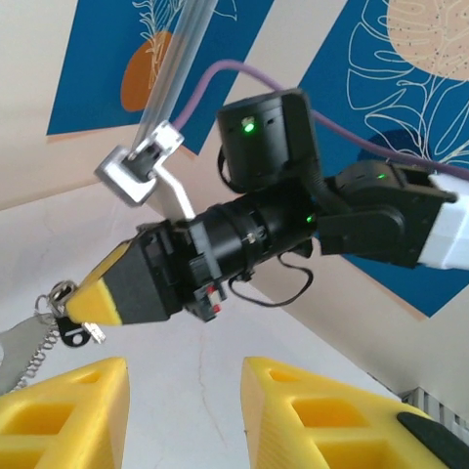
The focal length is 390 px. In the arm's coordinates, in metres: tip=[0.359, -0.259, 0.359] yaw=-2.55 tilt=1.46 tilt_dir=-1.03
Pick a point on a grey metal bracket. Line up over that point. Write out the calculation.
Grey metal bracket: at (135, 176)
Where the gripper would land: below the image
Error right in the image ≈ -0.018 m
Error up in the image ≈ 0.186 m
Image right, in the arm's axes = (cos(yaw), sin(yaw)) = (cos(-2.55), sin(-2.55)) = (-0.830, -0.558)
Image up, in the arm's axes = (-sin(yaw), cos(yaw)) = (0.558, -0.830)
Move = error right × image right + error up × image up = -0.018 × (-0.830, -0.558) + 0.186 × (0.558, -0.830) = (0.119, -0.144) m
Target = tip + move = (0.359, -0.259) + (0.119, -0.144) = (0.478, -0.403) m
Length of the move = √(0.119² + (-0.144)²) = 0.187 m
Already lined up (within 0.02 m)? 0.187 ≥ 0.02, so no
